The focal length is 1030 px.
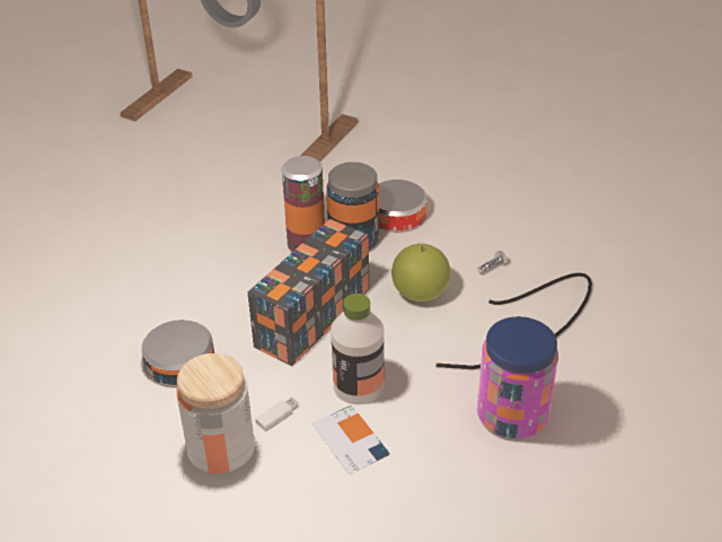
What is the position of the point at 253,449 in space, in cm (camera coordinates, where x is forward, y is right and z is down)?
(113.8, -11.9, 19.8)

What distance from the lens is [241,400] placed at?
1.07 metres

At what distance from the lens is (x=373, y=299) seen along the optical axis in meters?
1.34

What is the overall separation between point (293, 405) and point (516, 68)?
856 millimetres

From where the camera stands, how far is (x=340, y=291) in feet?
4.20

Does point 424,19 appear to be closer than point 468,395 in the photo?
No

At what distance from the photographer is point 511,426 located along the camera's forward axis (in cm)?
113.8

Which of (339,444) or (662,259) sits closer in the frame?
(339,444)

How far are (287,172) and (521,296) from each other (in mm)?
343

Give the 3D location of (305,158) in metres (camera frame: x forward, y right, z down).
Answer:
(1.347, -0.073, -0.147)

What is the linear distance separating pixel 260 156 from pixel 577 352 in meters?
0.60

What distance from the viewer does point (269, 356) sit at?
1.26 metres

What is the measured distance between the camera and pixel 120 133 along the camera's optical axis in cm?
164.3

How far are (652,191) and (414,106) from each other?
16.39 inches

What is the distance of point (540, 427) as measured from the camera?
1154 millimetres

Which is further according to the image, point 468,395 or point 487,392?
point 468,395

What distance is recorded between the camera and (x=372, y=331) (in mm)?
1142
